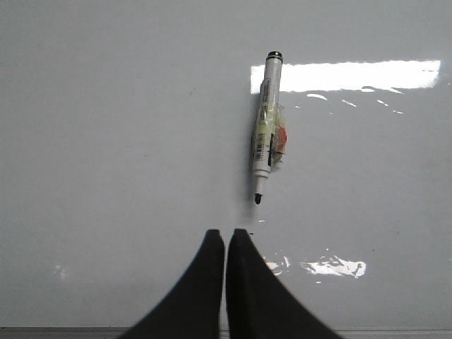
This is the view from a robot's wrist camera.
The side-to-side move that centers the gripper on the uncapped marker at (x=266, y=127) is 36 mm to the right.
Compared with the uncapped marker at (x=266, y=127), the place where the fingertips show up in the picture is lower.
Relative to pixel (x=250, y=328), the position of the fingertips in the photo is higher.
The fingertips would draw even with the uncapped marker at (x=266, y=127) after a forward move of 178 mm.
